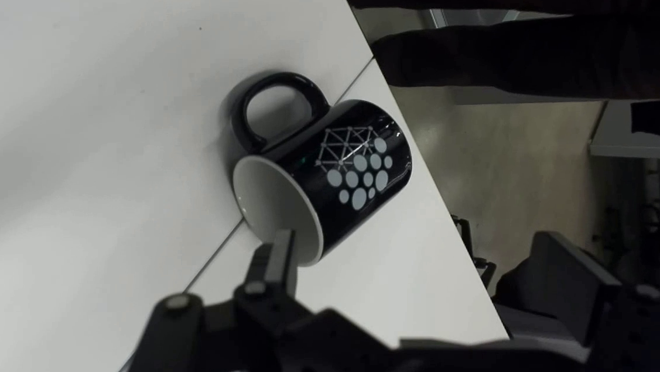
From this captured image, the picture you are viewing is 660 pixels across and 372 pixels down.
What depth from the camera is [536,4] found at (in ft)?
3.202

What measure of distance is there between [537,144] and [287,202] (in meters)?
2.895

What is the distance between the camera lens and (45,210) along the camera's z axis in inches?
8.87

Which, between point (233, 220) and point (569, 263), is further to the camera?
point (233, 220)

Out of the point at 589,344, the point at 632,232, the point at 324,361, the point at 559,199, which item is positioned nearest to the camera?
the point at 324,361

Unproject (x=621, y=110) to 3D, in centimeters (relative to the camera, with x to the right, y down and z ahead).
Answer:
(263.7, -68.7, 389.7)

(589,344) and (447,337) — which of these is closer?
(589,344)

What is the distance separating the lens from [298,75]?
1.008 feet

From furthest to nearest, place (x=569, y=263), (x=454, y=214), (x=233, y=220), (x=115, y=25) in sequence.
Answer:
(x=454, y=214)
(x=233, y=220)
(x=115, y=25)
(x=569, y=263)

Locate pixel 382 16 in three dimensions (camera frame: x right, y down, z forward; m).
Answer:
(0.179, -0.581, 1.487)

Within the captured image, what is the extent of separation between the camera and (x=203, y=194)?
0.285 m

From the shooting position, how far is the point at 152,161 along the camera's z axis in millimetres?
260

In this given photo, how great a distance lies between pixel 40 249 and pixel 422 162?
346 mm

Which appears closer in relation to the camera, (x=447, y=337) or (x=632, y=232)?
(x=447, y=337)

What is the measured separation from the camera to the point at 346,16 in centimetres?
35.5

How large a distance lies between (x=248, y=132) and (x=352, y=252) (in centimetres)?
17.0

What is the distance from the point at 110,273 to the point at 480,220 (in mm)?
2300

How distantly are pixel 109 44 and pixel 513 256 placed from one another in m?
2.858

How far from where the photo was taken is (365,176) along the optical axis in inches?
10.39

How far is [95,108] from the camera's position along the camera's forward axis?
237 millimetres

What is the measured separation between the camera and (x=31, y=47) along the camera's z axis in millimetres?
216

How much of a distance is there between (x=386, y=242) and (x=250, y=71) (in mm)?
217

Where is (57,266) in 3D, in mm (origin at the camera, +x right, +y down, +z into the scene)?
(-147, 43, 231)
